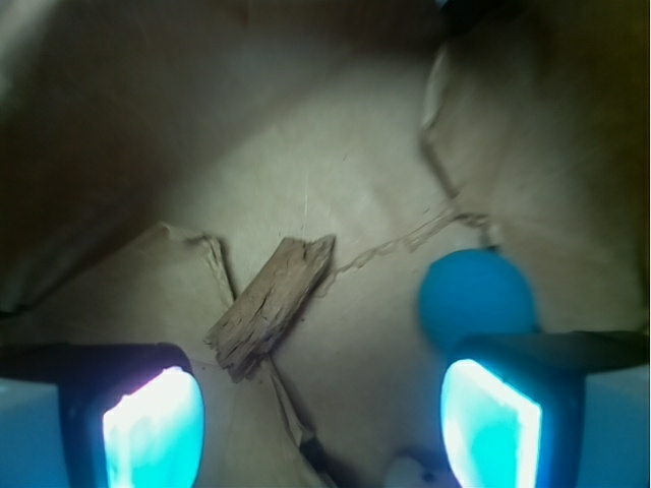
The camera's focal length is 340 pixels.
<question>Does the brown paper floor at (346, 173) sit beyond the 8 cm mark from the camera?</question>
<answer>yes</answer>
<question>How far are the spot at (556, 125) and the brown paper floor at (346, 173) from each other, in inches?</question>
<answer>approx. 3.7 in</answer>
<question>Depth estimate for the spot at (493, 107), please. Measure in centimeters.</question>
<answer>approx. 14.2 cm</answer>
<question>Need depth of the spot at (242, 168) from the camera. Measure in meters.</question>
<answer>approx. 0.152 m</answer>
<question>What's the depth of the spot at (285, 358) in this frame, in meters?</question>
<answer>approx. 0.141 m</answer>
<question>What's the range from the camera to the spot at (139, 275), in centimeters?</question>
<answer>approx. 14.7 cm</answer>
